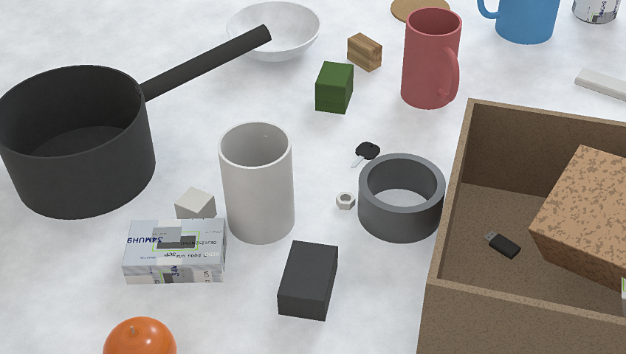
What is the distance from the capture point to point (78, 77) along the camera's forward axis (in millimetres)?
895

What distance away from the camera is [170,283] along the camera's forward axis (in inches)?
30.01

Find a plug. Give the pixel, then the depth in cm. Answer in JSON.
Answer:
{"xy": [502, 245], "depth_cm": 77.7}

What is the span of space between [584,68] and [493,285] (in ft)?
1.337

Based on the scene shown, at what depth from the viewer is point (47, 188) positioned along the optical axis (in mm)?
796

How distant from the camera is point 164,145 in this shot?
92.2 cm

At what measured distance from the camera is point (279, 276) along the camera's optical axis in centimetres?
76.7

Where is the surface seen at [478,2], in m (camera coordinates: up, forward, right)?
(0.251, 1.059, 0.239)

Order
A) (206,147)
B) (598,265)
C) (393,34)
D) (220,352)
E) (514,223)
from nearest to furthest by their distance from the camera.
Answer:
(598,265), (220,352), (514,223), (206,147), (393,34)

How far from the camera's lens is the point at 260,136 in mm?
787

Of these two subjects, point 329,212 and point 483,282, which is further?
point 329,212

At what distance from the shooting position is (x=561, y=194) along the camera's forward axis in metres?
0.685

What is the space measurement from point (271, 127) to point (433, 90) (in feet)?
0.877

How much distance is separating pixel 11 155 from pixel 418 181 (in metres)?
0.444

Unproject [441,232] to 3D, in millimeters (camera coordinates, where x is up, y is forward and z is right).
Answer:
(-49, 646, 113)

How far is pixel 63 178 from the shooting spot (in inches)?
30.88

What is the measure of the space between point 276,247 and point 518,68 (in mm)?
461

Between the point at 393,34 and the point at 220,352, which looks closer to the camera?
the point at 220,352
